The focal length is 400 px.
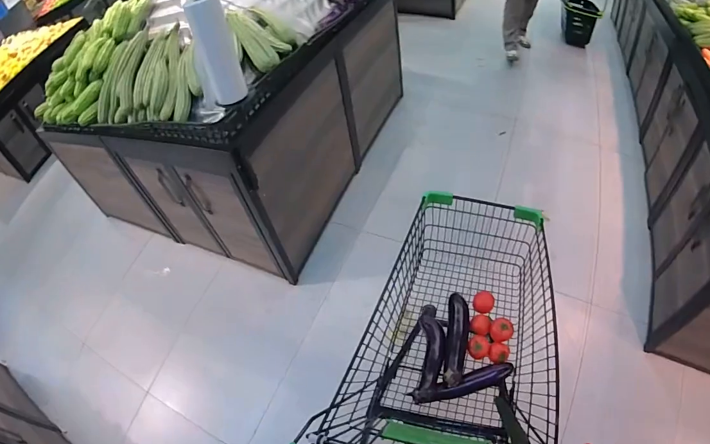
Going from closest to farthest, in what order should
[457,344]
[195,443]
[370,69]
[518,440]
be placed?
[518,440] < [457,344] < [195,443] < [370,69]

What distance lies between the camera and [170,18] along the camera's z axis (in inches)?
52.25

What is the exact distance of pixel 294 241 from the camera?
1.660m

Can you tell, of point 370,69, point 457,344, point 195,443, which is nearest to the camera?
point 457,344

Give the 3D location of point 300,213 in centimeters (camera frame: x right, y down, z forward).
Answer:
(-22.7, -3.7, 166.3)

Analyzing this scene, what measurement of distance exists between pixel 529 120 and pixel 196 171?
1924 millimetres

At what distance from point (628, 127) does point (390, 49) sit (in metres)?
1.607

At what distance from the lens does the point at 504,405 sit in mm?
976

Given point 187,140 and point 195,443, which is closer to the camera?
point 187,140

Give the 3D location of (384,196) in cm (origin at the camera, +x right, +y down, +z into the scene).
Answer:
(14.8, -12.7, 198.4)

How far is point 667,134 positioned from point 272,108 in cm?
190.1

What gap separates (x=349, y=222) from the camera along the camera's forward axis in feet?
6.281

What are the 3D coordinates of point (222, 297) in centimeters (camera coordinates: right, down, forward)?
(-61.4, 34.3, 174.3)

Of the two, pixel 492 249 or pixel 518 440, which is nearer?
pixel 518 440

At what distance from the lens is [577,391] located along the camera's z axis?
129.4 cm

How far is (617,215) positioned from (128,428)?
265.5cm

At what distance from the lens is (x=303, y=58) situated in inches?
54.74

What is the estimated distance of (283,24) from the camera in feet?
4.623

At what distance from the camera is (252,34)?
1.307 metres

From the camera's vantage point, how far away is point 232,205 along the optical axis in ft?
4.641

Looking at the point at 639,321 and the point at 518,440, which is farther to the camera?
the point at 639,321

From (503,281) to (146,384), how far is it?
1.569 metres

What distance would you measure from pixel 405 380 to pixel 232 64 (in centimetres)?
101.1
